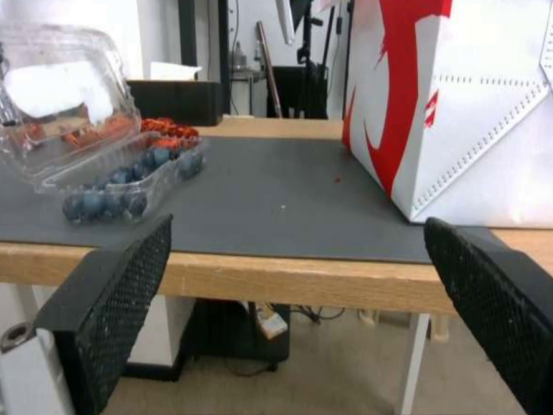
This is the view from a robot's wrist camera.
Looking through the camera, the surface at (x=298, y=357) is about 123.8 cm away.
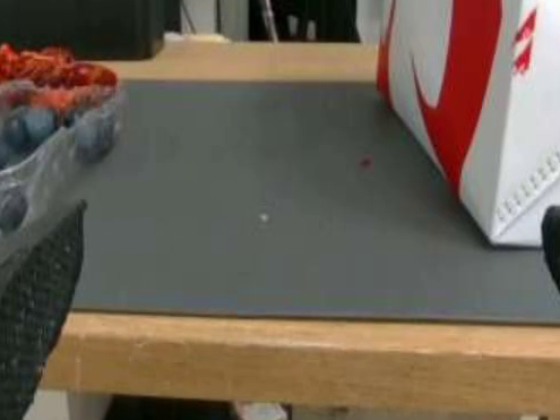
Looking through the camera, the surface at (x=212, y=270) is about 26.3 cm away.
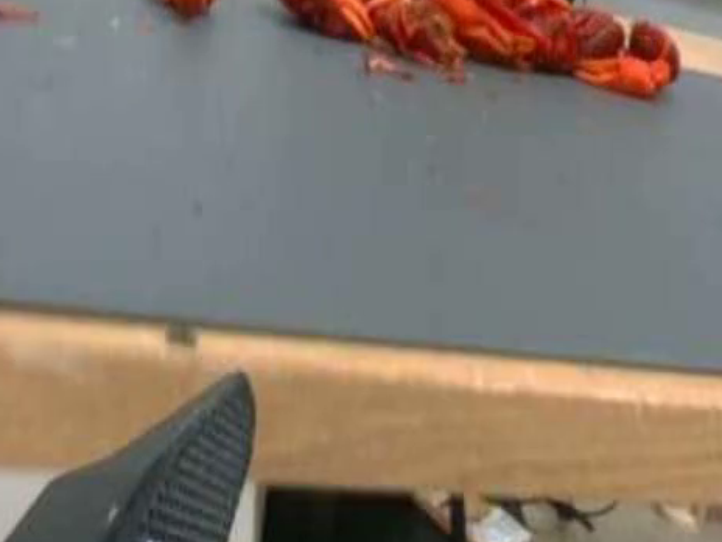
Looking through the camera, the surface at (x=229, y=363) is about 15.2 cm away.
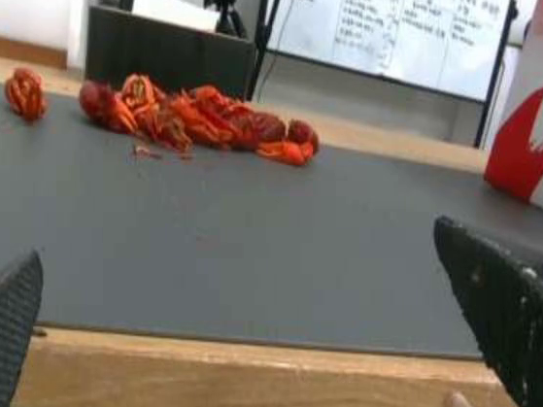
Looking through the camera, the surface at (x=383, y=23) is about 283.8 cm away.
